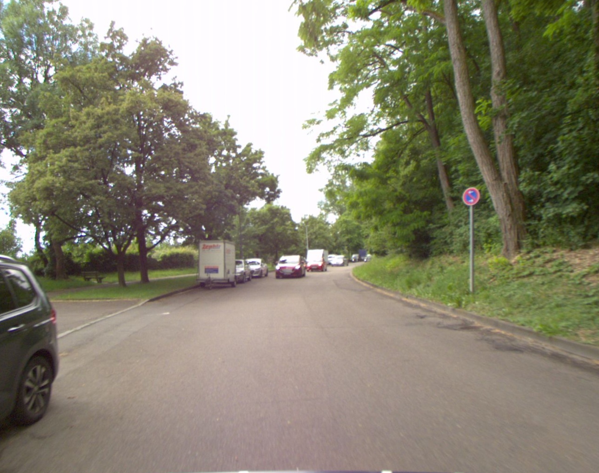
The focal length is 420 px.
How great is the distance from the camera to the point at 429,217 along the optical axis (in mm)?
20602

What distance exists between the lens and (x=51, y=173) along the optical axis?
14.6 m

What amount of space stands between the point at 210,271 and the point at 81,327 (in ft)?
37.0

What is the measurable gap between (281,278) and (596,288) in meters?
21.0

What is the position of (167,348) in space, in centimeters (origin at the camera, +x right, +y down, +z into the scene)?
(-252, 209, 757)

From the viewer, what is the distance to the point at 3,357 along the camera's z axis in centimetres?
319

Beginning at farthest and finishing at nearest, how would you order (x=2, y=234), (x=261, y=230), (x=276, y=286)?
(x=261, y=230), (x=2, y=234), (x=276, y=286)

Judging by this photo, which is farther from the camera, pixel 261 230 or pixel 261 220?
pixel 261 220

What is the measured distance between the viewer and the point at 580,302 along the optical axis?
27.6 feet

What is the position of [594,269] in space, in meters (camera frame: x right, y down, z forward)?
(5.82, 0.69, 9.41)

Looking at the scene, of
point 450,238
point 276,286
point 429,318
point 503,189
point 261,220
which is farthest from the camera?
point 261,220

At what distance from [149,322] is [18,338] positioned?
7135mm

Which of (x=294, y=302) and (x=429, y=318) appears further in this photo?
(x=294, y=302)

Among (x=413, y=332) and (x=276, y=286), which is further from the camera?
(x=276, y=286)

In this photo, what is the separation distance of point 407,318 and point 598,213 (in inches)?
203

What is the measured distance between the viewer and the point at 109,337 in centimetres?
845

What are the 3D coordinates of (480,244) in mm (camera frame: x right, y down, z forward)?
(6193, 344, 15988)

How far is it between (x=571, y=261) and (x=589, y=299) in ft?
8.06

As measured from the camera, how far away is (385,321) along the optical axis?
33.3 ft

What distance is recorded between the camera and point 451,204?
774 inches

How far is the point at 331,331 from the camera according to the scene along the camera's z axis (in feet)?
28.8

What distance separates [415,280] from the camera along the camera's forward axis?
1506 cm

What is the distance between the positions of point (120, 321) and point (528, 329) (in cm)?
893
